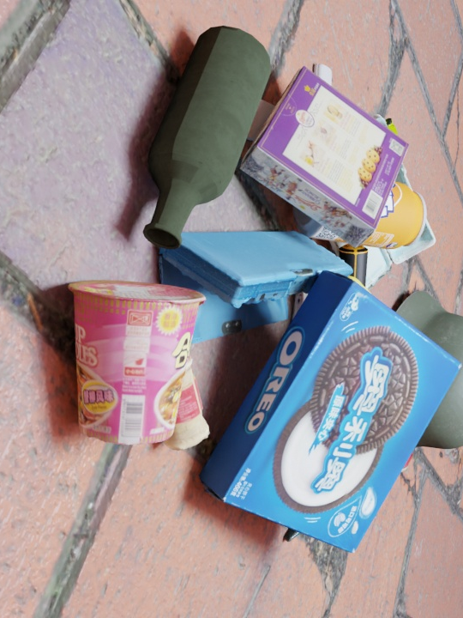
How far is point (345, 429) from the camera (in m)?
0.765
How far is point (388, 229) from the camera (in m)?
0.860
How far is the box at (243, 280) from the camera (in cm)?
76.9
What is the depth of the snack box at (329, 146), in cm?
82.1
